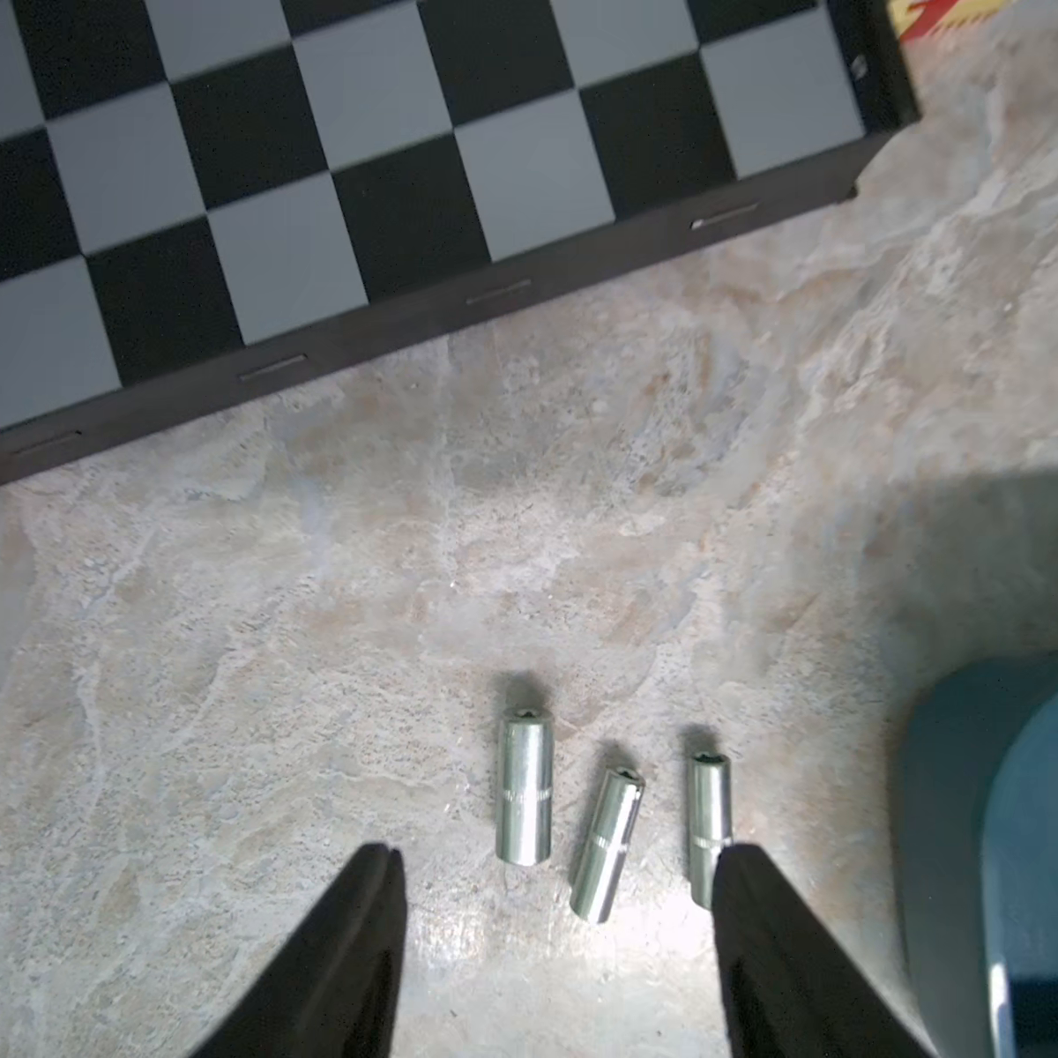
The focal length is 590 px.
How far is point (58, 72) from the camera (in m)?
0.184
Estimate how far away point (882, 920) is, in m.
0.215
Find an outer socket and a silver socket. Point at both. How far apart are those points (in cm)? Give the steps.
Outer socket: pixel (706, 784), depth ≈ 20.6 cm
Silver socket: pixel (624, 787), depth ≈ 20.7 cm
Gap across the image ≈ 2.8 cm
Depth gap = 20.7 − 20.6 = 0.1 cm
Straight-line distance = √(gap across the image² + depth gap²) = √(2.8² + 0.1²) = 2.8 cm
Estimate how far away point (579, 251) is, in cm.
19.5
